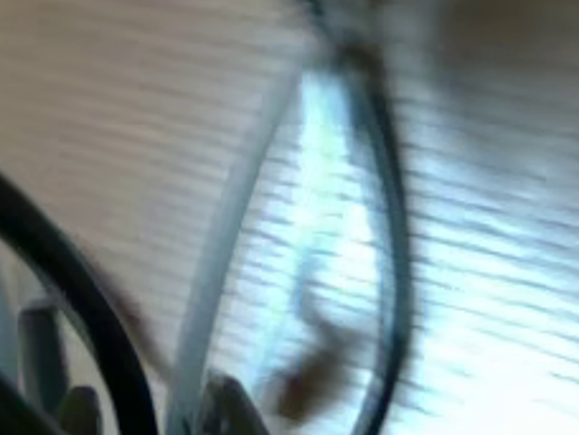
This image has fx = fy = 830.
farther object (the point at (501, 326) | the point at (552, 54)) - the point at (501, 326)
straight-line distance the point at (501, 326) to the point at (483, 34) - 1.9 in
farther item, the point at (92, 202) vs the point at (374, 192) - the point at (92, 202)
